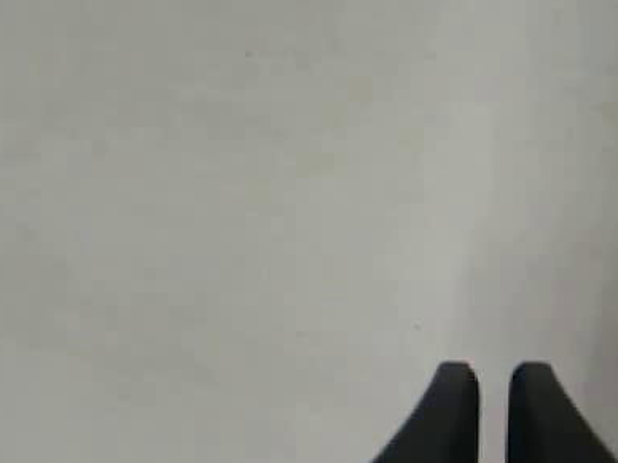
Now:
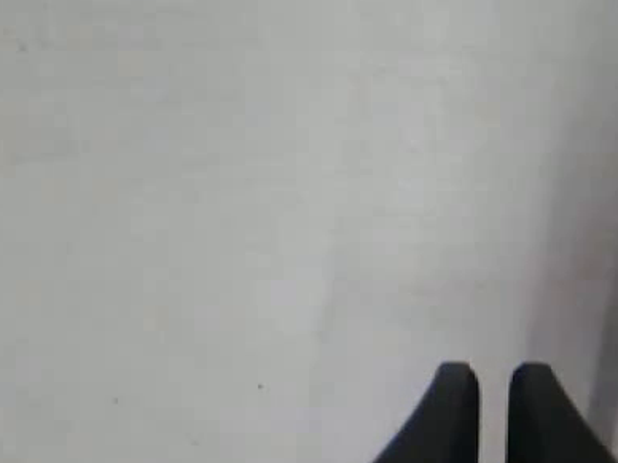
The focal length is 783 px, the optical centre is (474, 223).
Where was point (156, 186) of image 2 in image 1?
[351, 170]
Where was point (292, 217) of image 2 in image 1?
[457, 198]
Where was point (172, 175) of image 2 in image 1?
[364, 162]
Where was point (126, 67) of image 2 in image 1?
[333, 76]
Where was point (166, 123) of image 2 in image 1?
[361, 120]
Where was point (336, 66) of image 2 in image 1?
[499, 79]
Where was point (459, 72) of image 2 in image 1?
[599, 86]
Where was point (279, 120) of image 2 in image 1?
[451, 120]
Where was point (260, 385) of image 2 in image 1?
[423, 332]
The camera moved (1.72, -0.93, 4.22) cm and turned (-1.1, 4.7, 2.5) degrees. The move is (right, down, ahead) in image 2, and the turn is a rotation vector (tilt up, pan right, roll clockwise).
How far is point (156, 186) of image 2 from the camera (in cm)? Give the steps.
In image 1: (351, 170)
Lens distortion: small
Corrected for the turn = (351, 170) rotated by (1.1, -4.7, -2.5) degrees = (281, 161)
Disparity in x = 281 - 156 = 125 px
Pixels from centre = 281 - 474 = -193 px
Depth = (focal length * move right - pixels from centre * move ahead) / disparity = (783 * 1.72 - (-193) * 4.22) / 125 = (1346.76 - (-814.46)) / 125 = 2161.22 / 125 = 17.3 cm
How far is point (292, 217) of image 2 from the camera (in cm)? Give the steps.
In image 1: (457, 198)
Lens distortion: small
Corrected for the turn = (457, 198) rotated by (1.1, -4.7, -2.5) degrees = (391, 185)
Disparity in x = 391 - 292 = 99 px
Pixels from centre = 391 - 474 = -83 px
Depth = (focal length * move right - pixels from centre * move ahead) / disparity = (783 * 1.72 - (-83) * 4.22) / 99 = (1346.76 - (-350.26)) / 99 = 1697.02 / 99 = 17.1 cm
